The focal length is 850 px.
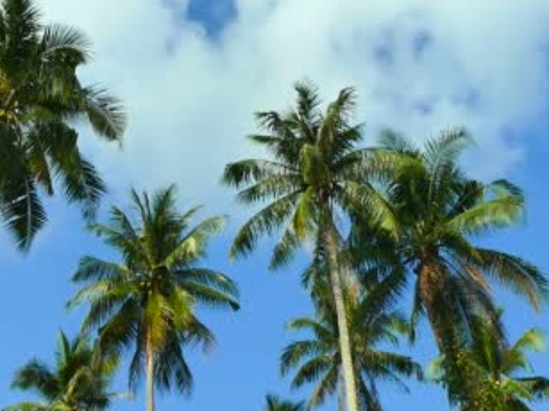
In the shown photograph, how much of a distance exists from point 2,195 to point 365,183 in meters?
11.0

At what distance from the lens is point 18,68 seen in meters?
20.5

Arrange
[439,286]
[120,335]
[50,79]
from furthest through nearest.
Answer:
[120,335] → [439,286] → [50,79]

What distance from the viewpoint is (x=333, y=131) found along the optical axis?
27.1 metres

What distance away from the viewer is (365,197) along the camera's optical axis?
25.5m

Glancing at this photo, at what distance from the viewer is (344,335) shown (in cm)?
2473

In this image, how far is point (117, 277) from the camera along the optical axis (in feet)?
106

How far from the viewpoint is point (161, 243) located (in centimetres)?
3267

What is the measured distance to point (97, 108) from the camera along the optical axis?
21400 mm

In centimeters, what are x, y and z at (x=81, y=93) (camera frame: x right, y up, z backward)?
(-483, 279, -2100)

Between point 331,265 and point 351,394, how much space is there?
399 cm

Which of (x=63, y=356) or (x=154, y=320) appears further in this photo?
(x=63, y=356)

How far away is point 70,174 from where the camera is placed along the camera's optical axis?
2114 centimetres

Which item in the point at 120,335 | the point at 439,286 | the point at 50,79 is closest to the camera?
the point at 50,79

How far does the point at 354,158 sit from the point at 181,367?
463 inches

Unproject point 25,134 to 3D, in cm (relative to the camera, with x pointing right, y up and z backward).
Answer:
(-614, 174, -2078)

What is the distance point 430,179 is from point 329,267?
179 inches

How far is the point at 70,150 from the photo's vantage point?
812 inches

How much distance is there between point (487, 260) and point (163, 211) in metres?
12.6

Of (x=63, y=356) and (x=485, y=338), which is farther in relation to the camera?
(x=63, y=356)

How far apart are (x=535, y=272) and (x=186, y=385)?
14056 millimetres

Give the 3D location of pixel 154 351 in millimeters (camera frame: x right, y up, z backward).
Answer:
(-4322, -5244, -30710)

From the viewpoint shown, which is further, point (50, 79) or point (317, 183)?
point (317, 183)
